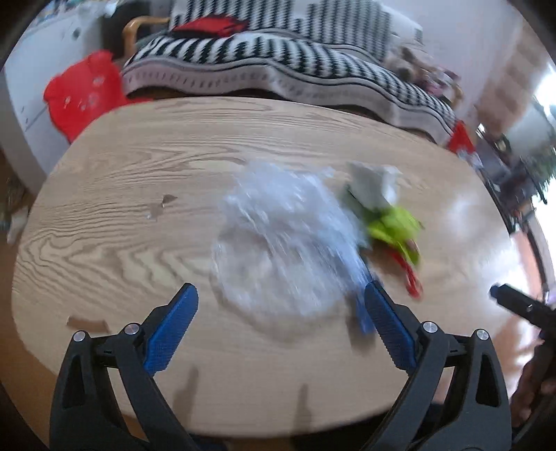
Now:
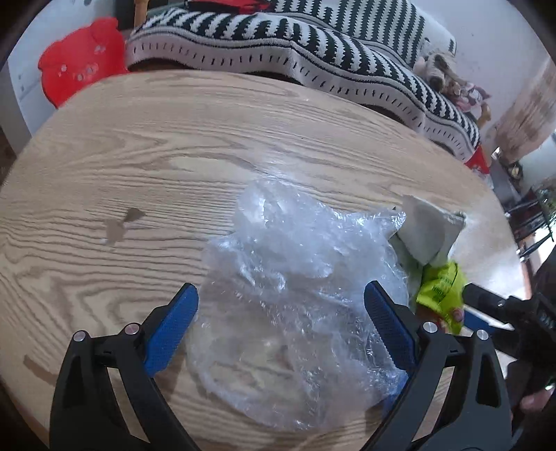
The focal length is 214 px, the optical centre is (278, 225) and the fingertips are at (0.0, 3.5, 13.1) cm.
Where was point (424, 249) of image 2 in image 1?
[367, 197]
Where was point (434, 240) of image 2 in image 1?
[371, 189]
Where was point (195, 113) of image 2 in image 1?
[200, 131]
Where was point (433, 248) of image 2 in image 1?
[372, 195]
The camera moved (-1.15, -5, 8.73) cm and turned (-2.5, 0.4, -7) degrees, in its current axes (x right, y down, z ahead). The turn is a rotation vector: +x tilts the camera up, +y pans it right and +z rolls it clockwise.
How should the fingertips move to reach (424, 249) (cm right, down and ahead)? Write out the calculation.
Same point in image 1: (367, 197)
Lens distortion: too large to triangulate
Depth ≈ 15.0 cm
Right of the camera ≈ 12.4 cm
Down from the camera ≈ 2.1 cm
From the fingertips = (right, down, depth) − fingertips = (12.4, 2.1, 15.0) − (0.0, 3.5, 13.1) = (12.4, -1.4, 1.9) cm
Between the fingers? no
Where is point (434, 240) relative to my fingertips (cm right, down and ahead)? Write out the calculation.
Same point in image 1: (371, 189)
Lens distortion: too large to triangulate
Depth ≈ 13.7 cm
Right of the camera ≈ 12.4 cm
Down from the camera ≈ 1.3 cm
From the fingertips = (right, down, depth) − fingertips = (12.4, 1.3, 13.7) − (0.0, 3.5, 13.1) = (12.4, -2.2, 0.6) cm
Between the fingers? no
